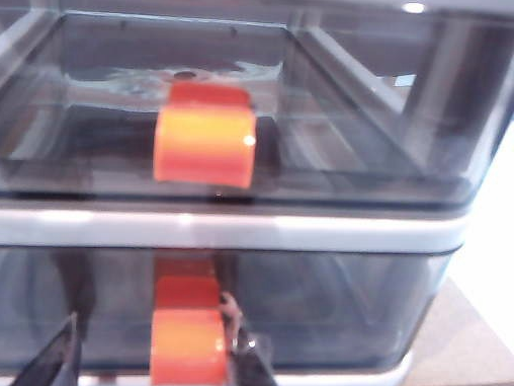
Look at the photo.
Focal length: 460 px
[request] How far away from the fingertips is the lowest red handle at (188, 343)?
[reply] Roughly 7 millimetres
